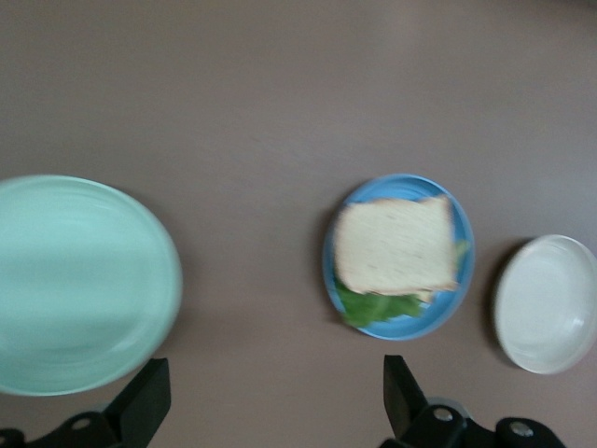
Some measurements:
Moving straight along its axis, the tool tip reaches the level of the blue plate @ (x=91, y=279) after 0.184 metres.
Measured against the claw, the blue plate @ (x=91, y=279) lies left.
